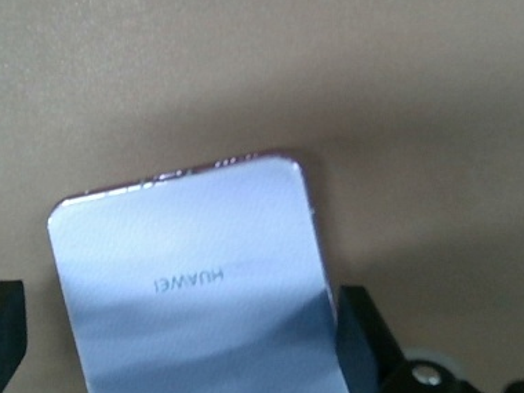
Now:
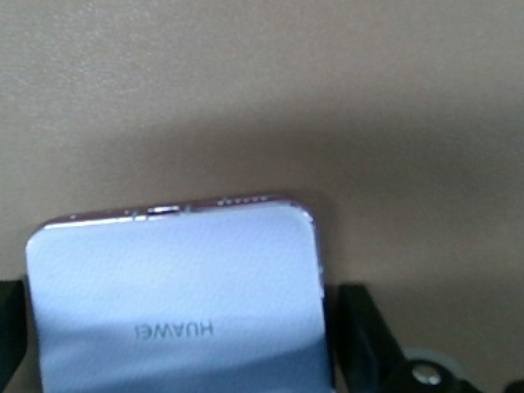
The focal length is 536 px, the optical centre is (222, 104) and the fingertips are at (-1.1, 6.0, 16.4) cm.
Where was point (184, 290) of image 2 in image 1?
[194, 244]
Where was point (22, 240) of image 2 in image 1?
[41, 215]
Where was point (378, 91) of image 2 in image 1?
[352, 57]
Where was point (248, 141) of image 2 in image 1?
[238, 109]
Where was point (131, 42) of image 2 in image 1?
[124, 27]
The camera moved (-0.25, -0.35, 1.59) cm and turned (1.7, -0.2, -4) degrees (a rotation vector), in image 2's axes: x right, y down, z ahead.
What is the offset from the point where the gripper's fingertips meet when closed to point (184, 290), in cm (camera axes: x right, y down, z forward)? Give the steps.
Same point in image 1: (194, 244)
Lens distortion: small
Without the rotation = (194, 244) rotated by (-1.7, 0.2, 4) degrees = (185, 259)
Disparity in y = 259 − 290 = -31 px
Pixels from centre = 259 − 104 = 155 px
Depth = (focal length × move down − pixels from centre × move ahead) ÷ disparity = (536 × (-0.35) − 155 × 1.59) ÷ (-31) = (-187.6 − 246.45) ÷ (-31) = -434.05 ÷ (-31) = 14.0 cm
Right of the camera = (x − centre x) × depth ÷ focal length = (184 − 222) × 14.0 ÷ 536 = -1.0 cm
Down from the camera = (y − centre y) × depth ÷ focal length = (290 − 104) × 14.0 ÷ 536 = 4.9 cm
Offset = (right, down, depth) − fingertips = (-1.0, 4.9, 14.0) − (-1.1, 6.0, 16.4) = (0.1, -1.1, -2.4) cm
Between the fingers? maybe
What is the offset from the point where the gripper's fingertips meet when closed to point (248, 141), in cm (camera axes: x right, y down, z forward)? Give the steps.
Same point in image 1: (238, 109)
Lens distortion: small
Without the rotation = (238, 109) rotated by (-1.7, 0.2, 4) degrees = (239, 126)
Disparity in y = 126 − 141 = -15 px
Pixels from centre = 126 − 104 = 22 px
Depth = (focal length × move down − pixels from centre × move ahead) ÷ disparity = (536 × (-0.35) − 22 × 1.59) ÷ (-15) = (-187.6 − 34.98) ÷ (-15) = -222.58 ÷ (-15) = 14.8 cm
Right of the camera = (x − centre x) × depth ÷ focal length = (248 − 222) × 14.8 ÷ 536 = 0.7 cm
Down from the camera = (y − centre y) × depth ÷ focal length = (141 − 104) × 14.8 ÷ 536 = 1.0 cm
Offset = (right, down, depth) − fingertips = (0.7, 1.0, 14.8) − (-1.1, 6.0, 16.4) = (1.8, -5.0, -1.6) cm
Between the fingers? no
